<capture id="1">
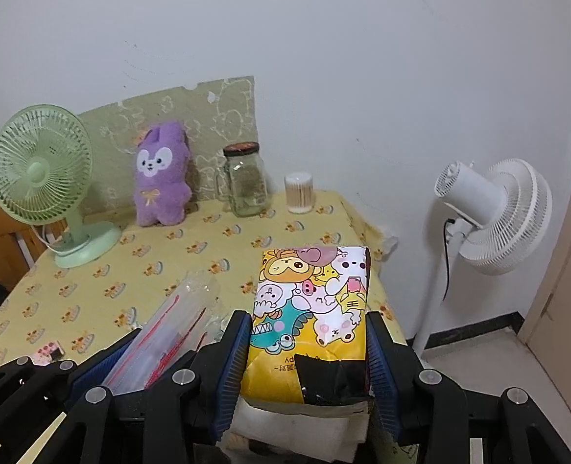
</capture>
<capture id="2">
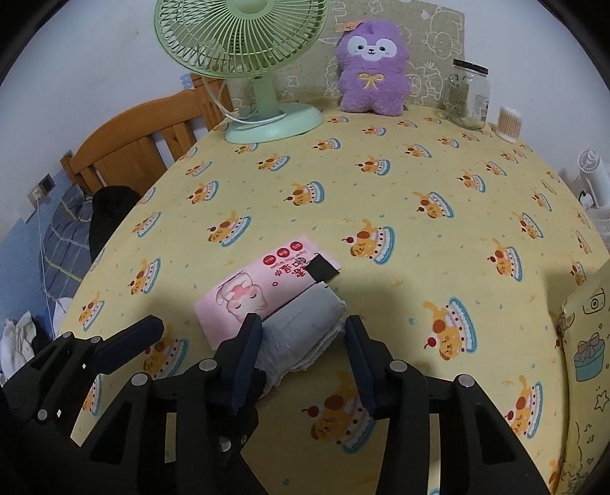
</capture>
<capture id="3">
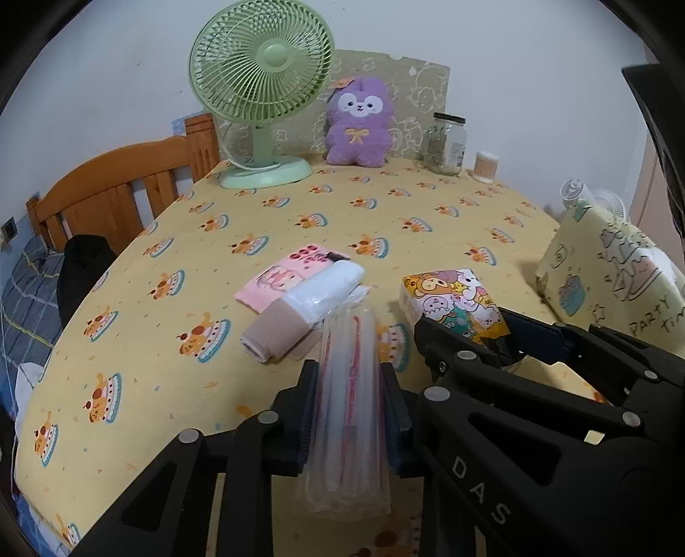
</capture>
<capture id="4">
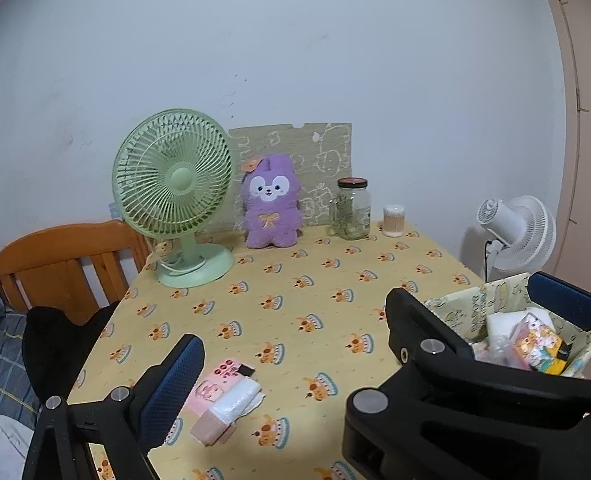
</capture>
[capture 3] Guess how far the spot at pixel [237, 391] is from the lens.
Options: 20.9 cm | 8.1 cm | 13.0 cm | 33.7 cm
13.0 cm
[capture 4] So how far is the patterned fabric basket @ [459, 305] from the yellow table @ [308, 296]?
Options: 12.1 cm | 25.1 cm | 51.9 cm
25.1 cm
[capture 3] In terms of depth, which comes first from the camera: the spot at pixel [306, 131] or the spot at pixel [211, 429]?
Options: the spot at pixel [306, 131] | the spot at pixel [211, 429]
the spot at pixel [211, 429]
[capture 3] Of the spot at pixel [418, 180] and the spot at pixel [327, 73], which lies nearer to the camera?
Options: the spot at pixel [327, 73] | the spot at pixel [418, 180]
the spot at pixel [327, 73]
